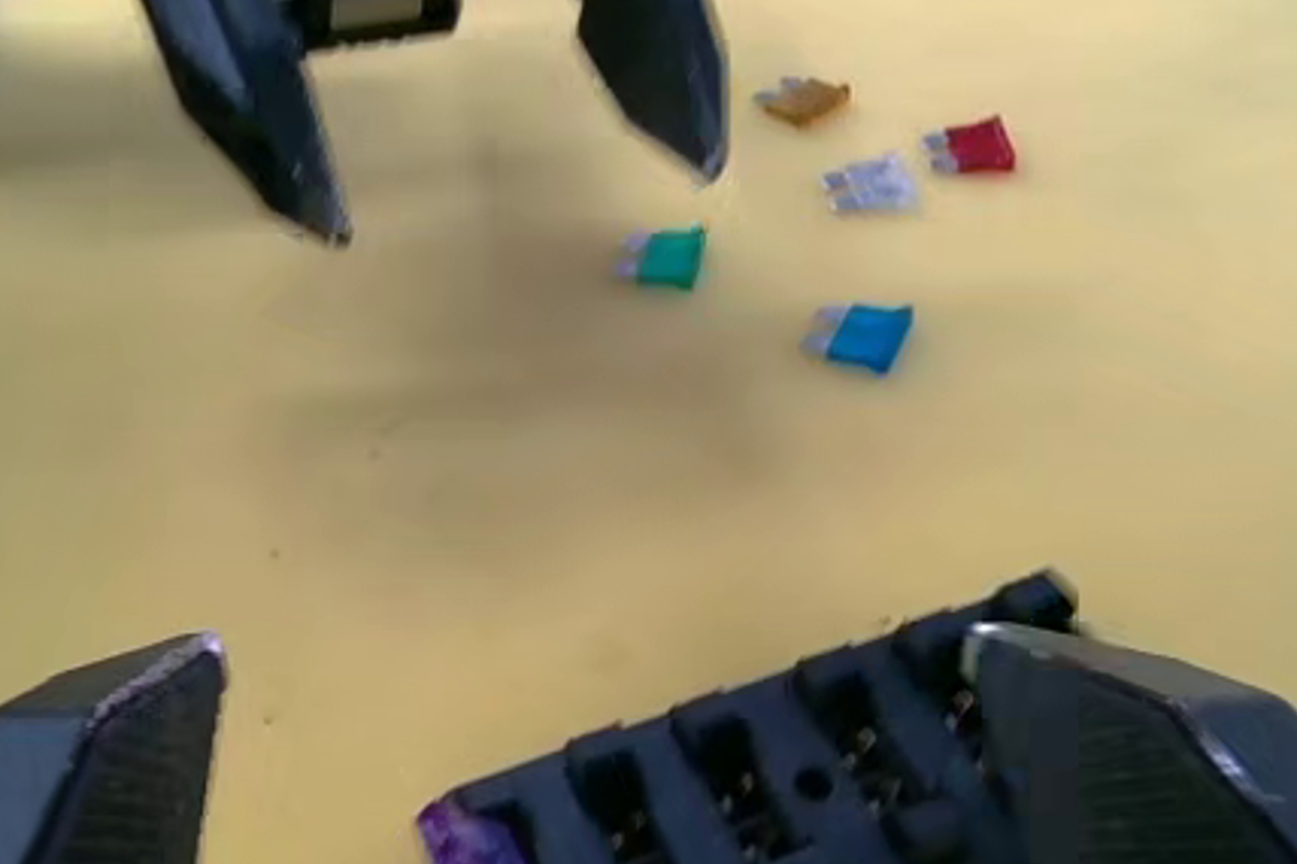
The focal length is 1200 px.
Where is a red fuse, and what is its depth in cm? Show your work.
Location: (971, 147)
Opposite edges: (925, 144), (1010, 144)
Span in pixels = 1010 - 925 = 85 px
Real span ≈ 2.0 cm
Depth = focal length * real span / span in pixels = 1200 * 2.0 / 85 = 28.2 cm
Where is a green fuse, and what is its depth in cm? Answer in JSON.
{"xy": [662, 256], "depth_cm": 26.7}
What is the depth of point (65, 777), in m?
0.071
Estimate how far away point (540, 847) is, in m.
0.153
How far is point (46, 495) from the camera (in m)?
0.238
